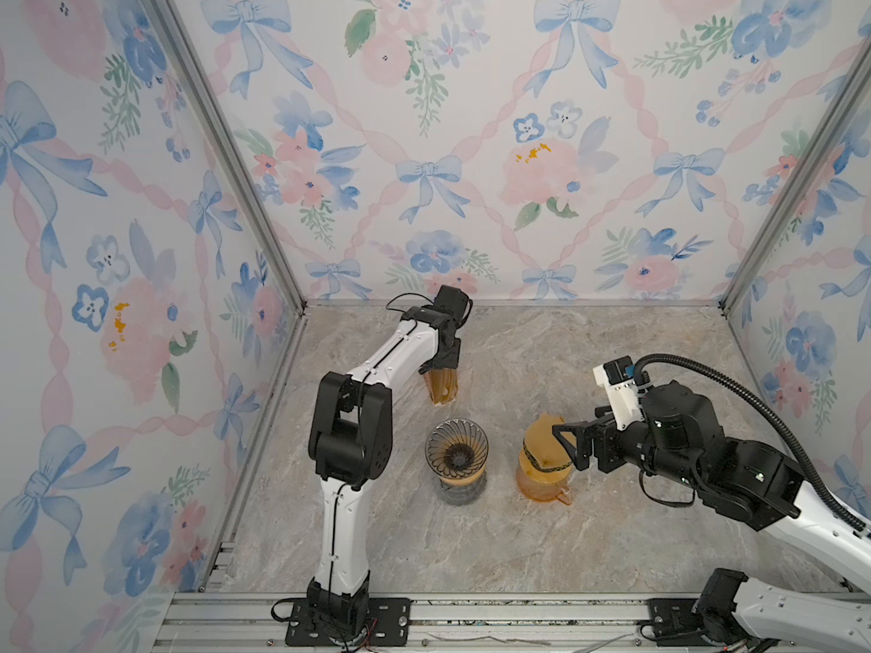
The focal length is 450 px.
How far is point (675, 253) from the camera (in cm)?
117.5
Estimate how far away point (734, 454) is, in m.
0.505
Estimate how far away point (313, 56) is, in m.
0.828
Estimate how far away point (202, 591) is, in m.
0.829
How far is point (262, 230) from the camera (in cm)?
106.1
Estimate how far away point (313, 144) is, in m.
0.945
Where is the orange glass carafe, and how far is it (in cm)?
(546, 491), 90.0 cm
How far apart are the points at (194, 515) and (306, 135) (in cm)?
77.4
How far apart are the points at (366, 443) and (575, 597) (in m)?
0.496
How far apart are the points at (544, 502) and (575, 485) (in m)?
0.074
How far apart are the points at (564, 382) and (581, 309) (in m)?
0.262
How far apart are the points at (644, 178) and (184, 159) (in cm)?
92.7
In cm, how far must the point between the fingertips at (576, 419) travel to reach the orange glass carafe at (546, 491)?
27.1
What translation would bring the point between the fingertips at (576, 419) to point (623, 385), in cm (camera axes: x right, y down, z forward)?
4.0, -6.1, -11.0
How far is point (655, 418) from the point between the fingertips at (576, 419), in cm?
20.5
